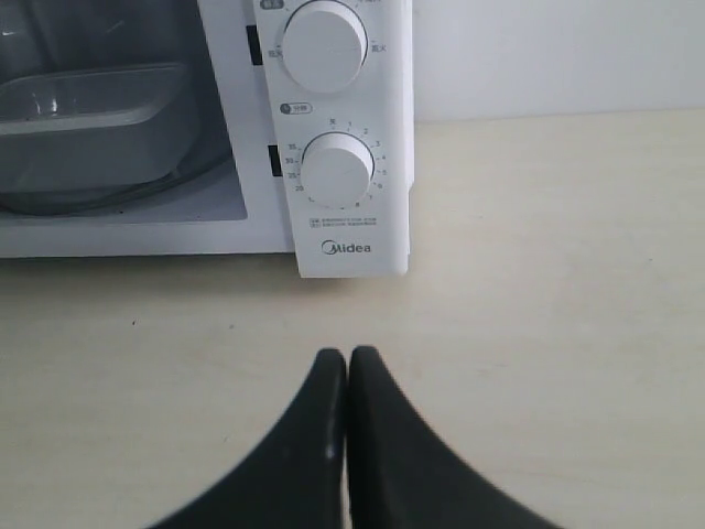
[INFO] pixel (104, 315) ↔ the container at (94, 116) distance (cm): 15.1
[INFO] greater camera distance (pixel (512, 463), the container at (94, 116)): container at (94, 116)
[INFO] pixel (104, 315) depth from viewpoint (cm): 42.4
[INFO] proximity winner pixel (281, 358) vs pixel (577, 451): pixel (577, 451)
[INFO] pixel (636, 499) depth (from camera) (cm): 26.7
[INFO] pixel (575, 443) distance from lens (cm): 29.6
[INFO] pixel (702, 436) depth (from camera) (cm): 29.2
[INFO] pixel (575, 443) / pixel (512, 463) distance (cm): 3.7
